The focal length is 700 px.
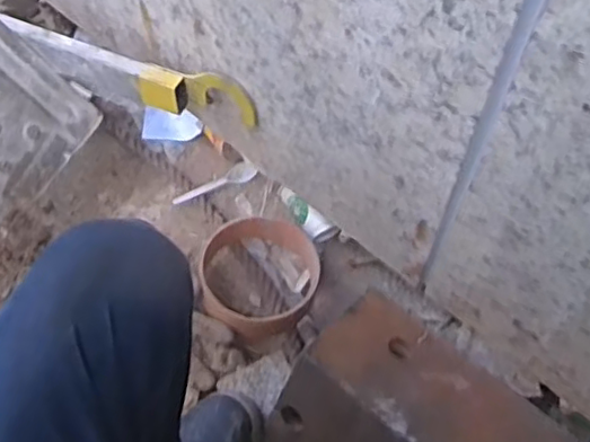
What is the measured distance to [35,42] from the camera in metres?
0.917

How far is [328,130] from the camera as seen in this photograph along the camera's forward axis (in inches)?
30.36

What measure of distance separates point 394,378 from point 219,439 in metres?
0.213

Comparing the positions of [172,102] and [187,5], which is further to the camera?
[172,102]

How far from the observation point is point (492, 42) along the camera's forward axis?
1.662ft

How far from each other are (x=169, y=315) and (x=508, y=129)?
303mm

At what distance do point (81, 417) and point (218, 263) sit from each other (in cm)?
53.3

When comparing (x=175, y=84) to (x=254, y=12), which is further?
(x=175, y=84)

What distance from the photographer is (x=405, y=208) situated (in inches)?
30.62

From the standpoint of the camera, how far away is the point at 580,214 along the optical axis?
1.902 ft

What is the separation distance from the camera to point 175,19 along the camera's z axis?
2.761 ft

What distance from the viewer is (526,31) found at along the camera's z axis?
1.565 feet

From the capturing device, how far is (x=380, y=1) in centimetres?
55.5

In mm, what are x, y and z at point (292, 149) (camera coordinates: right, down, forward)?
(-3, -88, 860)

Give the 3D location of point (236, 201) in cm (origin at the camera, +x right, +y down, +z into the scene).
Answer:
(-9.1, -3.1, 107.8)

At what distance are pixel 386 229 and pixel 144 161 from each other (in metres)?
0.449

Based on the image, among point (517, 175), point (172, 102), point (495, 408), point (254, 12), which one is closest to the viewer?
point (517, 175)

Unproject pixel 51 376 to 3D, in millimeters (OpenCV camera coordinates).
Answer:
(-175, 111, 502)

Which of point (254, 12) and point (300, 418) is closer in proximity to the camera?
point (254, 12)

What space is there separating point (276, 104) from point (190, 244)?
31.3cm

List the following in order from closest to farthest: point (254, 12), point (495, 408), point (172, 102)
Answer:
point (254, 12), point (495, 408), point (172, 102)

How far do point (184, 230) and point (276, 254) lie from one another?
14.3 centimetres

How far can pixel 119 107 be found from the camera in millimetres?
1164
